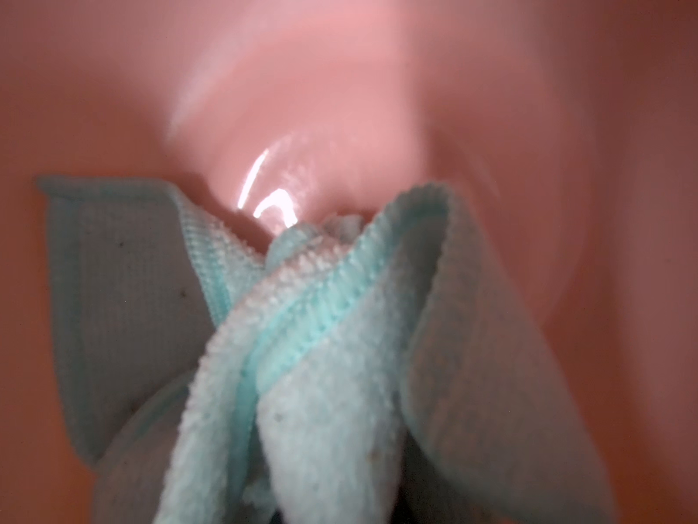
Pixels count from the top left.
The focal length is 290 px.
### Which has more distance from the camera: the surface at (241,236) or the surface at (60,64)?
I think the surface at (241,236).

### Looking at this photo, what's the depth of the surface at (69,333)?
0.08 m, roughly.

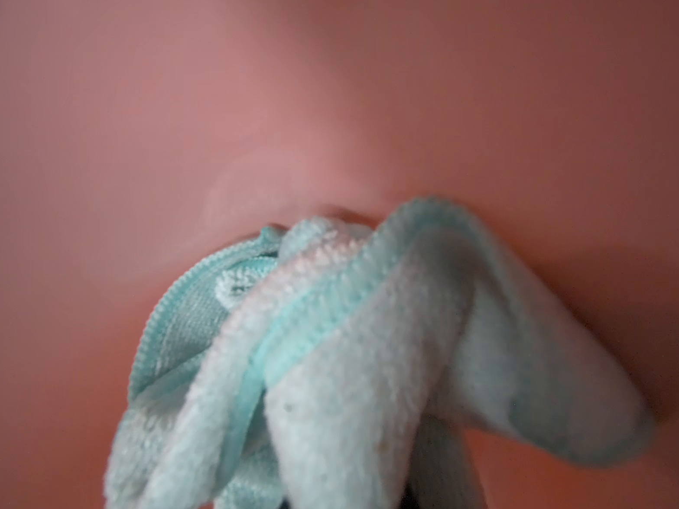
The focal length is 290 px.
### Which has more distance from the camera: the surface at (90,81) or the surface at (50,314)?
I think the surface at (50,314).

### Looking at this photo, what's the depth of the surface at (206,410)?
0.06 m, roughly.

